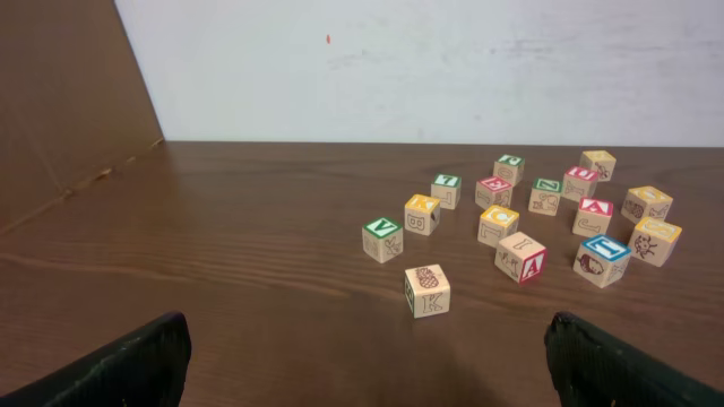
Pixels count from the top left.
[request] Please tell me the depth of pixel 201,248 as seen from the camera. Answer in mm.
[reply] 408 mm
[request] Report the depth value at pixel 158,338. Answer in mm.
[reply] 82 mm
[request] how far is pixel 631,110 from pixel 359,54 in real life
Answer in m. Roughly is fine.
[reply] 0.41 m
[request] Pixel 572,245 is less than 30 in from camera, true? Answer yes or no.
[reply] Yes
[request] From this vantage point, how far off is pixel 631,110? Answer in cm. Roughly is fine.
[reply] 53 cm
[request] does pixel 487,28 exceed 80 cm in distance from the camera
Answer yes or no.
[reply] No
